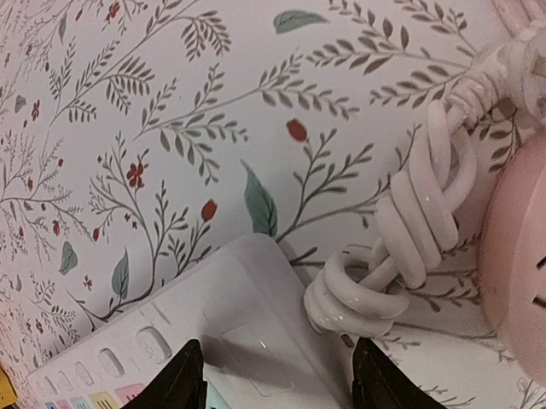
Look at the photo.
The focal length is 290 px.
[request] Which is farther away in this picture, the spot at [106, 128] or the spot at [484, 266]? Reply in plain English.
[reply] The spot at [106, 128], by depth.
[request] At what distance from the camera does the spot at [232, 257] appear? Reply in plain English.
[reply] Maybe 9.0 centimeters.
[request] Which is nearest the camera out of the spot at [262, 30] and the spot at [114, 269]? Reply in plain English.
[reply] The spot at [262, 30].
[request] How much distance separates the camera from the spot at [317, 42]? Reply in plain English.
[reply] Roughly 10.3 centimeters from the viewpoint.
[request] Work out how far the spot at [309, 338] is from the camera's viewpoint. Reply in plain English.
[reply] It's about 8.6 centimeters away.
